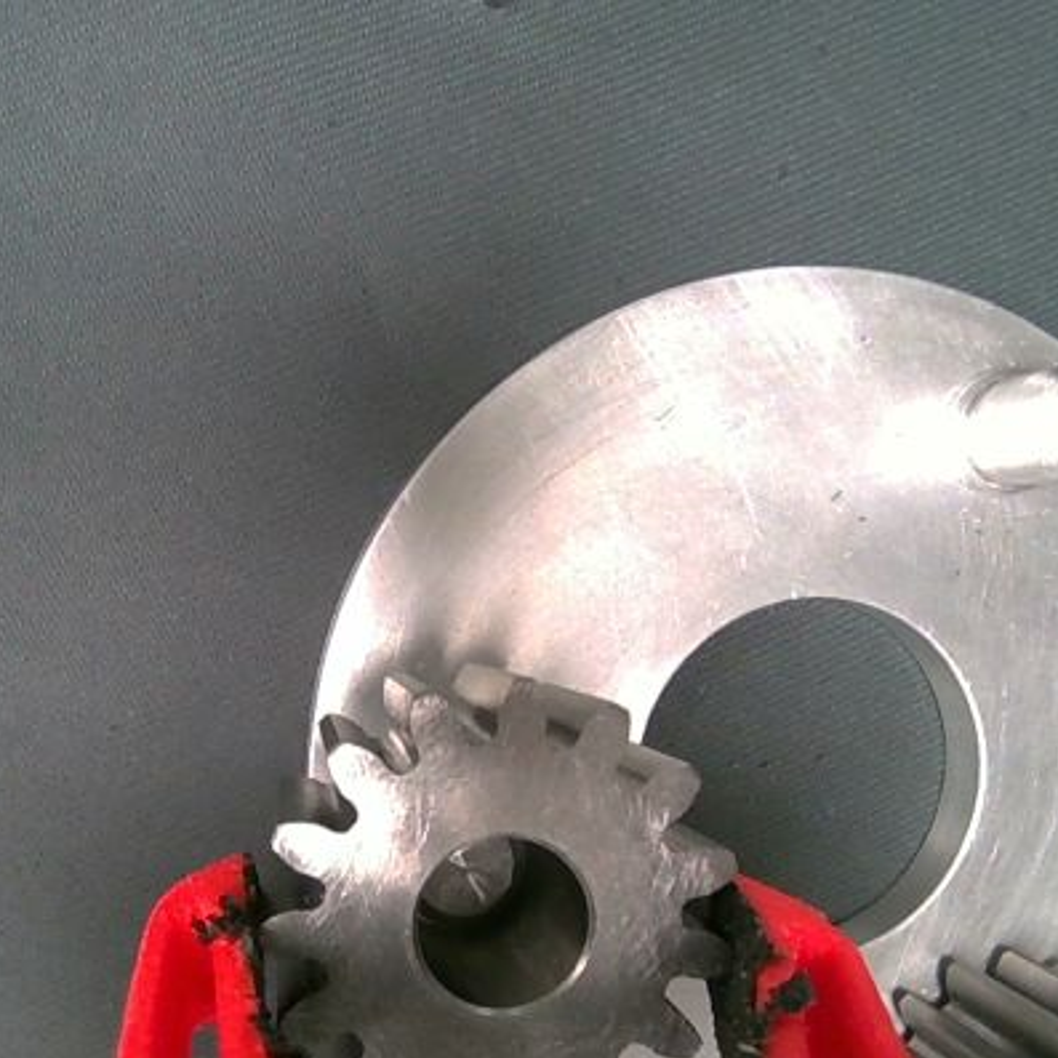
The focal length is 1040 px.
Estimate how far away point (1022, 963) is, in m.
0.141
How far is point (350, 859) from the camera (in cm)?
8.7
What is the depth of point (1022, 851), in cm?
14.3
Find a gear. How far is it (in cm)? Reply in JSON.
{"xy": [497, 934], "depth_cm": 10.1}
